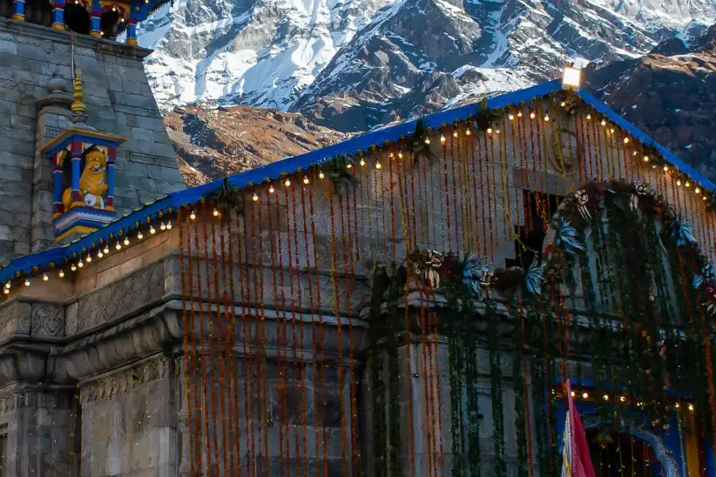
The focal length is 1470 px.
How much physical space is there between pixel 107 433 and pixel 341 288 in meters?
3.86

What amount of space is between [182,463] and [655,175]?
32.0ft

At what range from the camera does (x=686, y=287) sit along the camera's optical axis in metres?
22.3

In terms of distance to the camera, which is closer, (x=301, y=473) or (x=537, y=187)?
(x=301, y=473)

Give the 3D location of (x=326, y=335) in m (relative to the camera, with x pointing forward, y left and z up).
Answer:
(20.06, 0.44, -1.33)

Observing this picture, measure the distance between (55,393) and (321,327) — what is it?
426 cm

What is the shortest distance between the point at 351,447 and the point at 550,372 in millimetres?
3059

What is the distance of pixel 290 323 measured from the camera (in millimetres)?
19862

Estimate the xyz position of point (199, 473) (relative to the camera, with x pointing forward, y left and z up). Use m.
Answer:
(18.72, 2.04, -3.03)

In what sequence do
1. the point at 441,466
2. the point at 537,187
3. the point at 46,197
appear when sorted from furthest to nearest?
the point at 46,197
the point at 537,187
the point at 441,466

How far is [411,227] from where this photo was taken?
70.5ft

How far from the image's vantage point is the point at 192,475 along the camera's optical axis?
1869 cm

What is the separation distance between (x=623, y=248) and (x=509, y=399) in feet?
10.9

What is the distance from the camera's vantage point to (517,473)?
1987cm

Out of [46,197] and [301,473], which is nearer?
[301,473]

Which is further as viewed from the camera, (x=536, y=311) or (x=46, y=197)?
(x=46, y=197)

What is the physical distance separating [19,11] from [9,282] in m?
12.3

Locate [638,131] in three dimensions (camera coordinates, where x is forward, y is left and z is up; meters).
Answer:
(24.16, -4.55, 1.74)

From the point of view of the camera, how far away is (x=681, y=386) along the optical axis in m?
21.8

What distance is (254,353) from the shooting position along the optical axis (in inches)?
768

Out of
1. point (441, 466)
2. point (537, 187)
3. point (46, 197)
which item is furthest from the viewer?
point (46, 197)

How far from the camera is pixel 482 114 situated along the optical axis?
22.4 metres

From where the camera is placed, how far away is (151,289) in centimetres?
1946
